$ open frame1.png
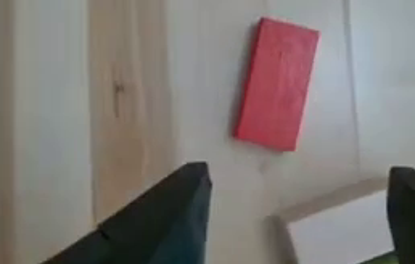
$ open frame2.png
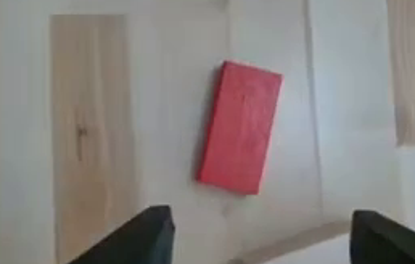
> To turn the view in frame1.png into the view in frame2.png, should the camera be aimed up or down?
Up
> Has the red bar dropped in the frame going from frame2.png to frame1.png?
No
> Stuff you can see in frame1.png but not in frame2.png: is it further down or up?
Down
